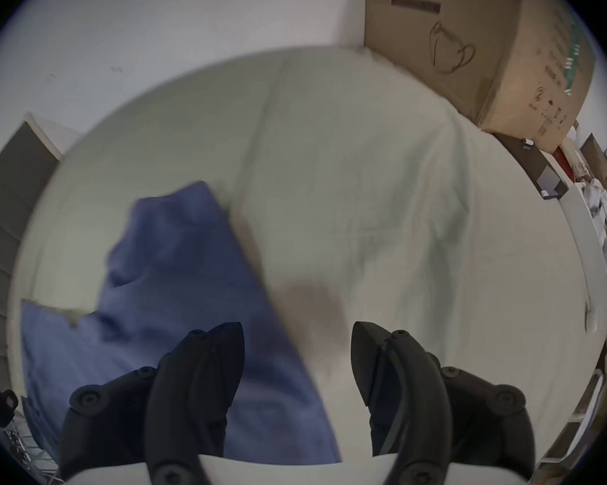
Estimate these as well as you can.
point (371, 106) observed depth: 240 mm
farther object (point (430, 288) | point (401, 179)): point (401, 179)
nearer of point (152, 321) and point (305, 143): point (152, 321)
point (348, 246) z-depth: 149 mm
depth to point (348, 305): 130 mm
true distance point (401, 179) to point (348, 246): 92 mm
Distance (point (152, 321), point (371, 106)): 367 mm
